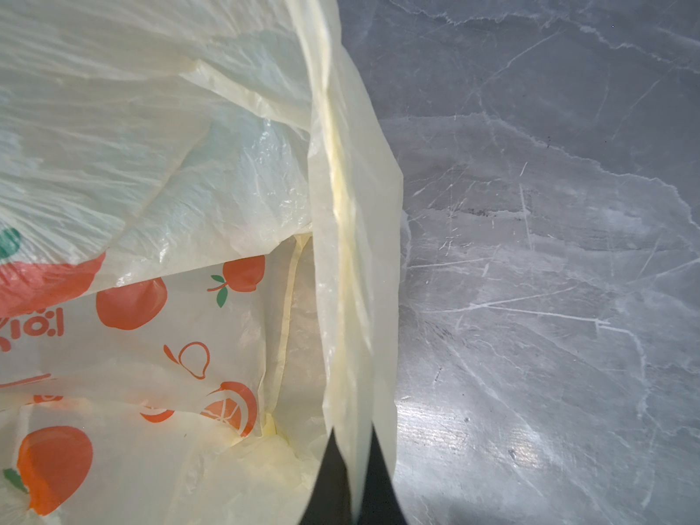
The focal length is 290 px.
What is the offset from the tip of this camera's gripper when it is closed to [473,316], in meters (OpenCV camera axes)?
(0.106, -0.005, 0.162)

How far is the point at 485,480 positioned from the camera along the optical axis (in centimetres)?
25.4

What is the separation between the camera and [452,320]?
10.34 inches

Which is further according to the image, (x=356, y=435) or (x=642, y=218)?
(x=642, y=218)

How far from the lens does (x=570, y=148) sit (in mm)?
236

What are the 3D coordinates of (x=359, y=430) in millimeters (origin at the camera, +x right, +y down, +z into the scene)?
(3, 42, 80)

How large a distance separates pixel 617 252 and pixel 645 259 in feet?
0.061

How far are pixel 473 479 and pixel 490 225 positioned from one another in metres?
0.206

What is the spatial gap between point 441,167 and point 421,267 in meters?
0.087

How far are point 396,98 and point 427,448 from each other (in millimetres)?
304

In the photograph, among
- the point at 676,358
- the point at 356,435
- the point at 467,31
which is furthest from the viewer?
the point at 467,31

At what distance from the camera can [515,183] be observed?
24.8 cm

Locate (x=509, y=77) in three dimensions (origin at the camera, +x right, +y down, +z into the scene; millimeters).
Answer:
(138, -149, 249)

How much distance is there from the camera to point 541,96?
24.2cm

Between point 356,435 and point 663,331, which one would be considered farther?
point 663,331

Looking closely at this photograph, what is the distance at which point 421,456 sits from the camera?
270 millimetres

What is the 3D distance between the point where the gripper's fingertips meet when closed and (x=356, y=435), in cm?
1.9

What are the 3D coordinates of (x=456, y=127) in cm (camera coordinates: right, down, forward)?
(9.6, -11.3, 26.2)

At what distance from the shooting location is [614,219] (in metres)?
0.228

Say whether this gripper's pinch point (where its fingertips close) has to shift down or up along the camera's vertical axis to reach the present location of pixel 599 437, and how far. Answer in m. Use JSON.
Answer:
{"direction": "down", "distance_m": 0.079}

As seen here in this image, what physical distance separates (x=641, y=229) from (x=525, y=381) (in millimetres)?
141

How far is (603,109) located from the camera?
23.0 cm

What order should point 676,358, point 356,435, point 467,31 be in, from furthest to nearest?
point 467,31
point 676,358
point 356,435

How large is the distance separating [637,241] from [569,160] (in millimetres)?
77

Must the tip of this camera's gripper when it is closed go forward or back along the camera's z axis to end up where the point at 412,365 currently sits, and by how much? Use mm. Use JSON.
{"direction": "forward", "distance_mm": 176}

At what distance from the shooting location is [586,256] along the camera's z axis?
233 mm

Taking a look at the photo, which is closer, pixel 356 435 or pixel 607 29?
pixel 356 435
